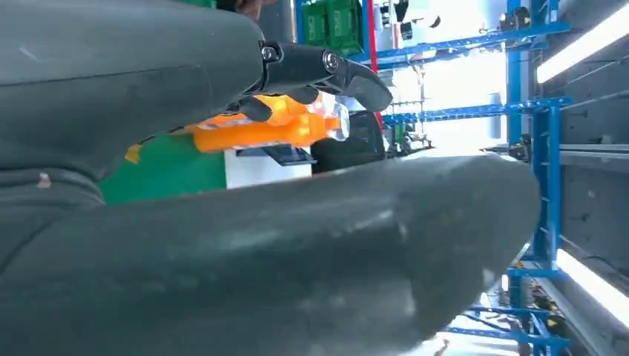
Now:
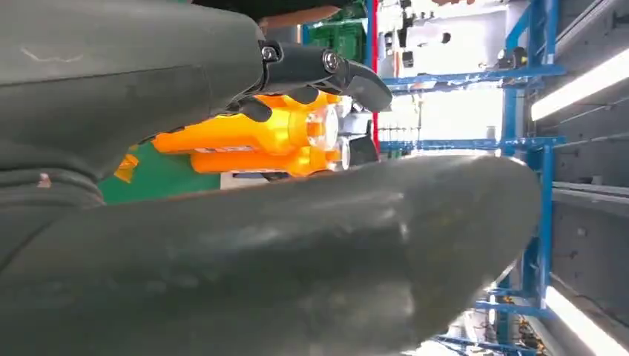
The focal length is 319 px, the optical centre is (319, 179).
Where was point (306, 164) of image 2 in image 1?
[307, 133]
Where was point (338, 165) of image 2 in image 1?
[338, 132]
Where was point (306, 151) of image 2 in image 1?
[306, 120]
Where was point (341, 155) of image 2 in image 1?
[341, 122]
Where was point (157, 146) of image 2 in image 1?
hidden
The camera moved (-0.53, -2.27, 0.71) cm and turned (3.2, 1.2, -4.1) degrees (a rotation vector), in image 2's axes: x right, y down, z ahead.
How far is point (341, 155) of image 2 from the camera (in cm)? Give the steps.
Same point in image 1: (341, 122)
Lens distortion: small
Corrected for the turn = (341, 122) rotated by (-3.2, -1.2, 4.1) degrees = (337, 142)
Disparity in y = 142 - 155 = -13 px
Pixels from centre = 142 - 179 = -37 px
Depth = (focal length * move down - pixels from centre * move ahead) / disparity = (319 * (-2.27) - (-37) * 0.71) / (-13) = (-724.13 - (-26.27)) / (-13) = -697.86 / (-13) = 53.7 cm
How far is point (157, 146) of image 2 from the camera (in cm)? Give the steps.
Same point in image 1: hidden, so can't triangulate
Depth by eye: about 52.9 cm
